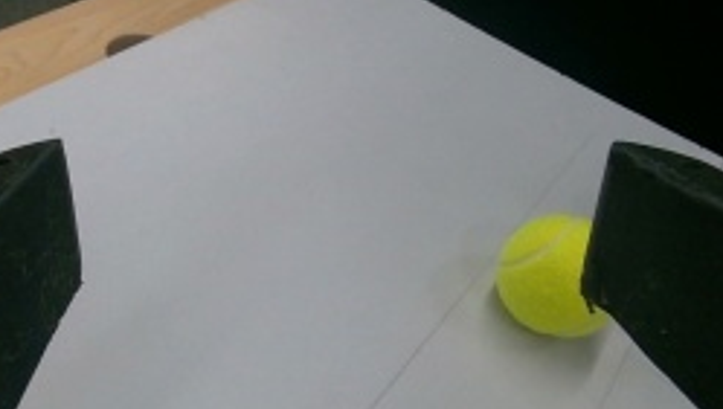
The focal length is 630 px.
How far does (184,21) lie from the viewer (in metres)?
0.543

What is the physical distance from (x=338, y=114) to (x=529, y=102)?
0.174 meters

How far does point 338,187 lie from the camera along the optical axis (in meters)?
0.415

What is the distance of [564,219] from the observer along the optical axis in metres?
0.352

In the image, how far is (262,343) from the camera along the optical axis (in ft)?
1.050

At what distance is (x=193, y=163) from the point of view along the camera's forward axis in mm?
394

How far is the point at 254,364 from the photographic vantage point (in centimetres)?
31.1

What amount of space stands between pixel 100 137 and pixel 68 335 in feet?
0.478

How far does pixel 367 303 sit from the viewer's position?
35.5cm

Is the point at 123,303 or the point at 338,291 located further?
the point at 338,291

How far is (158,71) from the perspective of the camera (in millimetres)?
450

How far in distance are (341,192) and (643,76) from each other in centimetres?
90.8

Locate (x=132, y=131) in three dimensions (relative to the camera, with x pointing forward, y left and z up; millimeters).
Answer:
(401, 150, 48)

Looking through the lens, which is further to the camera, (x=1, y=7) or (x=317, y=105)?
(x=1, y=7)

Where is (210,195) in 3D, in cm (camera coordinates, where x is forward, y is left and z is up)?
(38.0, 9.3, 0.5)

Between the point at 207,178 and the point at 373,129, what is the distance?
0.135 meters

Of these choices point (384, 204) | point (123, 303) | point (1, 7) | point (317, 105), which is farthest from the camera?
point (1, 7)

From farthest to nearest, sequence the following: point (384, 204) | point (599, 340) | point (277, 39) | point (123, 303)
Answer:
1. point (277, 39)
2. point (384, 204)
3. point (599, 340)
4. point (123, 303)

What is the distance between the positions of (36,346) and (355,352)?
25.8 centimetres

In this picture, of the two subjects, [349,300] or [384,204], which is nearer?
[349,300]

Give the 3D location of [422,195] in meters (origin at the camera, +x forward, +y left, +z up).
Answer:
(0.430, -0.039, 0.005)

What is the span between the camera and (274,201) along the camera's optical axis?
390 millimetres

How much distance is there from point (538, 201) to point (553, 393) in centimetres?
15.1
